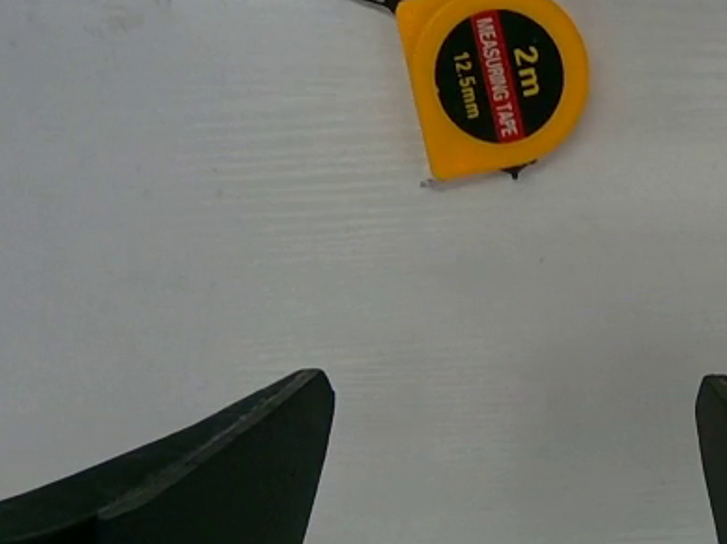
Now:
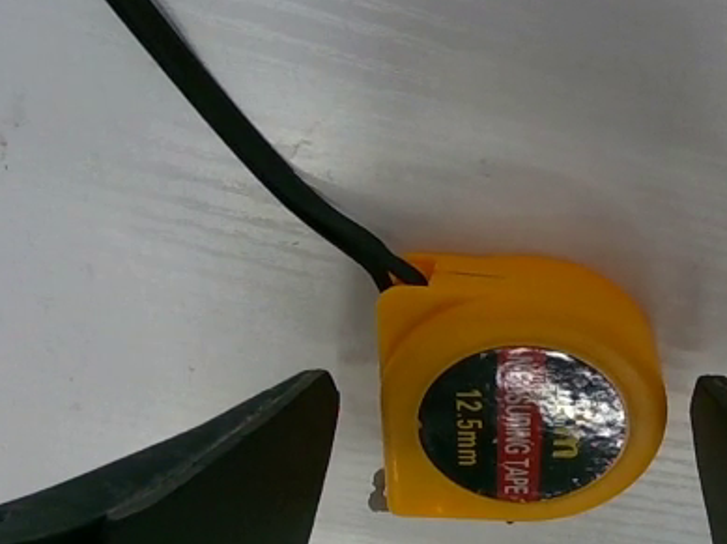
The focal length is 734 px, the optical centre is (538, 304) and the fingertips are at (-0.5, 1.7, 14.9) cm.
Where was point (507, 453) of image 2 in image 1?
[495, 100]
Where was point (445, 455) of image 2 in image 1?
[458, 111]
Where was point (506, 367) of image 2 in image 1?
[478, 29]
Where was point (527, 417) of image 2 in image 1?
[501, 67]
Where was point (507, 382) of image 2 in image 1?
[482, 40]
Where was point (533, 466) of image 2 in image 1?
[514, 108]
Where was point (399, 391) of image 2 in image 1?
[420, 71]
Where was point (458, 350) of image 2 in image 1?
[449, 25]
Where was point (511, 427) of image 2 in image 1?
[492, 77]
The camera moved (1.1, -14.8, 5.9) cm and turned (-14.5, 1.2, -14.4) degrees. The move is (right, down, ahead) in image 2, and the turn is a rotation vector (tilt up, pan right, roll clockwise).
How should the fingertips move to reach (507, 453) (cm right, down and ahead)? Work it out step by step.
In image 1: (495, 100)
Lens distortion: small
Corrected for the turn = (495, 100) rotated by (14.5, -1.2, 14.4) degrees = (557, -126)
Parallax in y = -126 - 453 = -579 px
Pixels from centre = -126 - 304 = -430 px
Depth = (focal length * move down - pixels from centre * move ahead) / parallax = (734 * (-14.8) - (-430) * 5.9) / (-579) = (-10863.2 - (-2537)) / (-579) = -8326.2 / (-579) = 14.4 cm
Right of the camera = (x - centre x) * depth / focal length = (507 - 538) * 14.4 / 734 = -0.6 cm
Down from the camera = (y - centre y) * depth / focal length = (453 - 304) * 14.4 / 734 = 2.9 cm
From the fingertips = (right, down, depth) - fingertips = (-0.6, 2.9, 14.4) - (-0.5, 1.7, 14.9) = (-0.1, 1.2, -0.5) cm
Between the fingers? yes
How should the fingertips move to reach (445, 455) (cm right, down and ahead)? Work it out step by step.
In image 1: (458, 111)
Lens distortion: small
Corrected for the turn = (458, 111) rotated by (14.5, -1.2, 14.4) degrees = (514, -124)
Parallax in y = -124 - 455 = -579 px
Pixels from centre = -124 - 304 = -428 px
Depth = (focal length * move down - pixels from centre * move ahead) / parallax = (734 * (-14.8) - (-428) * 5.9) / (-579) = (-10863.2 - (-2525.2)) / (-579) = -8338 / (-579) = 14.4 cm
Right of the camera = (x - centre x) * depth / focal length = (445 - 538) * 14.4 / 734 = -1.8 cm
Down from the camera = (y - centre y) * depth / focal length = (455 - 304) * 14.4 / 734 = 3.0 cm
From the fingertips = (right, down, depth) - fingertips = (-1.8, 3.0, 14.4) - (-0.5, 1.7, 14.9) = (-1.3, 1.3, -0.5) cm
Between the fingers? yes
